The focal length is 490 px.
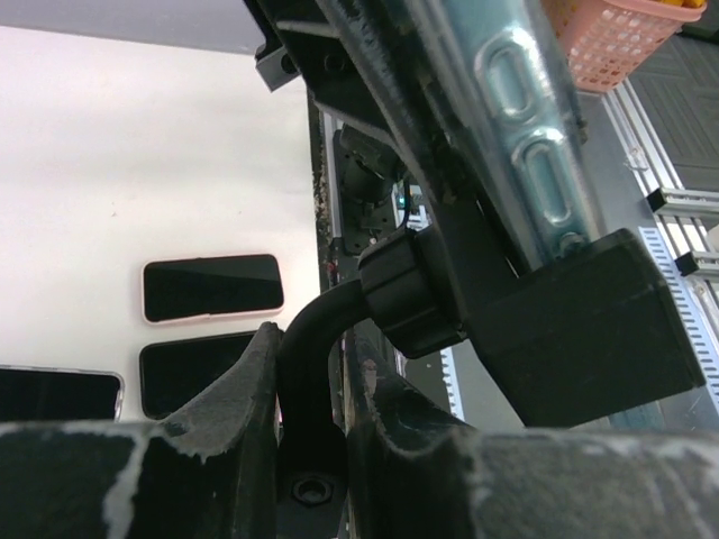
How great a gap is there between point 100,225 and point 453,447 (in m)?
0.575

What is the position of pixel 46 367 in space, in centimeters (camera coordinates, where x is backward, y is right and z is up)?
(-43.8, -29.9, -9.4)

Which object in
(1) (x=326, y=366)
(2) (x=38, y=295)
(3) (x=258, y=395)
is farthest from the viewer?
(2) (x=38, y=295)

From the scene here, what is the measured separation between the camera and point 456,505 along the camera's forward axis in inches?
1.23

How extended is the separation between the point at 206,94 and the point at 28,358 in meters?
0.408

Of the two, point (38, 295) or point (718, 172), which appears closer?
point (38, 295)

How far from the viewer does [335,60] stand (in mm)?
132

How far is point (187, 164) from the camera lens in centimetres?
59.3

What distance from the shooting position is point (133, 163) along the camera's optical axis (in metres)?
0.573

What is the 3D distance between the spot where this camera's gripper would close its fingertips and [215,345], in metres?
0.367

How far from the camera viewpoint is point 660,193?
772 mm

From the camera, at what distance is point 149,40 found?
0.683 m

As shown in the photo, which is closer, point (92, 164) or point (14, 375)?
point (14, 375)

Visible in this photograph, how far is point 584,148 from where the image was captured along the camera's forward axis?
0.814 metres

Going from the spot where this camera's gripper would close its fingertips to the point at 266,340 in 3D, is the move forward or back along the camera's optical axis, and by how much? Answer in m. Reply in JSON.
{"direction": "back", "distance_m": 0.029}

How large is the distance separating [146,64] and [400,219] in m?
0.416

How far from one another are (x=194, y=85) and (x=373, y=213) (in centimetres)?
31.1

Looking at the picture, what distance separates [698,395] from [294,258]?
1.714ft

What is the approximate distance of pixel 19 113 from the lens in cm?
56.3

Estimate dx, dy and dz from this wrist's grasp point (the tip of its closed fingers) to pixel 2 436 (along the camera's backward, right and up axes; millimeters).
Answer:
(117, -11, 7)

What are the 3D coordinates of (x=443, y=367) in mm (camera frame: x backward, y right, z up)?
(-550, 92, -110)

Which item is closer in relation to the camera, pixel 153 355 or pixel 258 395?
pixel 258 395

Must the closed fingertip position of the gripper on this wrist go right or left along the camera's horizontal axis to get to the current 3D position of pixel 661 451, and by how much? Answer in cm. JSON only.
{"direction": "right", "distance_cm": 3.5}

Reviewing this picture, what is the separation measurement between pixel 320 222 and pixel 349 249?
53 millimetres

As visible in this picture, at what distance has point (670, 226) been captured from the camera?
30.43 inches

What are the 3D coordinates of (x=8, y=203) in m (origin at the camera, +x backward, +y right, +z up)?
(-0.505, -0.389, 0.073)

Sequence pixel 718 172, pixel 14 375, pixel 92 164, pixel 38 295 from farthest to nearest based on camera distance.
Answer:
pixel 718 172
pixel 92 164
pixel 38 295
pixel 14 375
